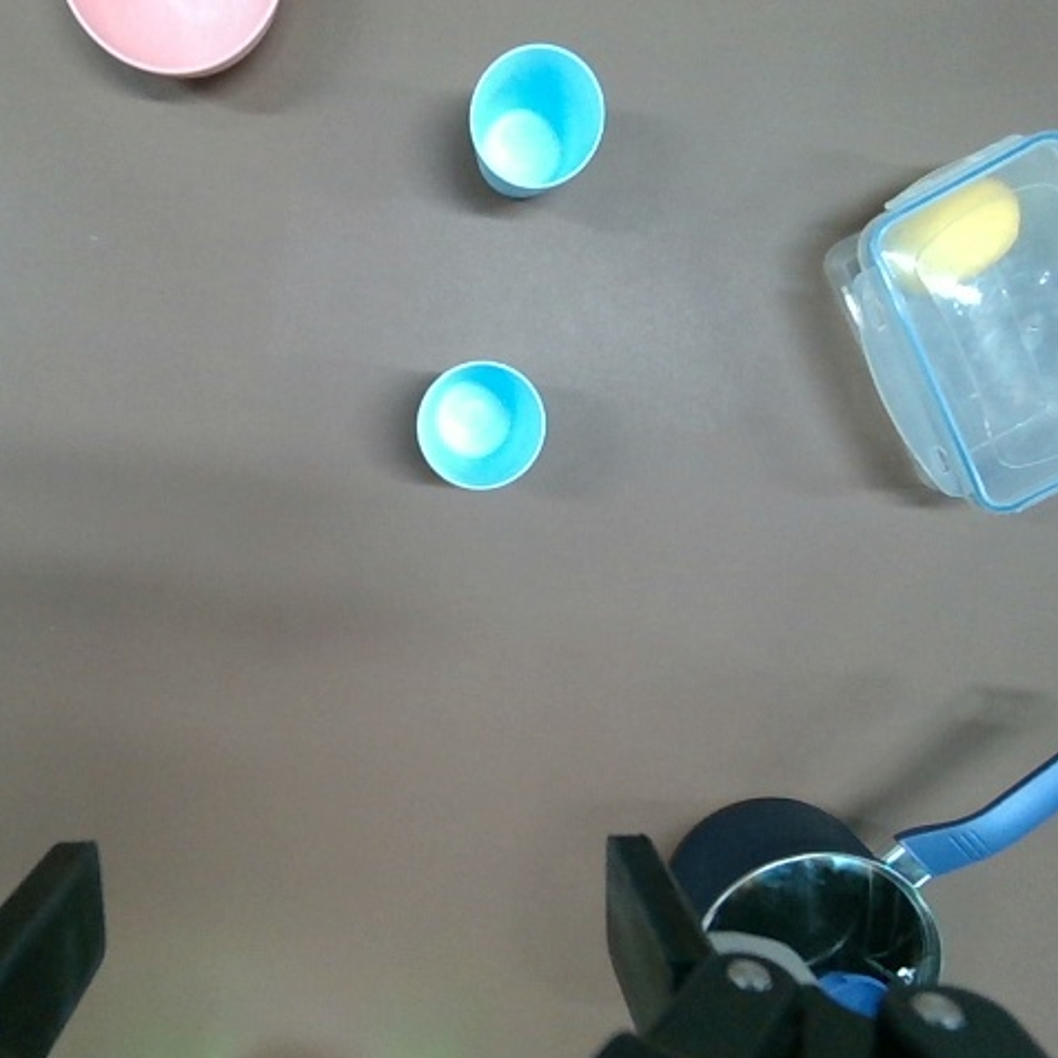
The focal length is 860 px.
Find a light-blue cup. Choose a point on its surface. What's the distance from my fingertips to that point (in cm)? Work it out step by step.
Where the fingertips would meet: pixel (357, 848), depth ~ 16.4 cm
Light-blue cup: pixel (537, 100), depth ~ 53.7 cm
Ahead = object depth - fingertip depth = 53.7 - 16.4 = 37.3 cm
Right of the fingertips ~ 8.9 cm
Down from the fingertips ~ -33.3 cm
Straight-line distance = sqrt(ahead**2 + right**2 + down**2) = sqrt(37.3**2 + 8.9**2 + (-33.3)**2) = 50.8 cm
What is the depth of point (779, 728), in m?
0.630
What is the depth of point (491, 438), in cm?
58.2
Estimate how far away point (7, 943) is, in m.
0.116
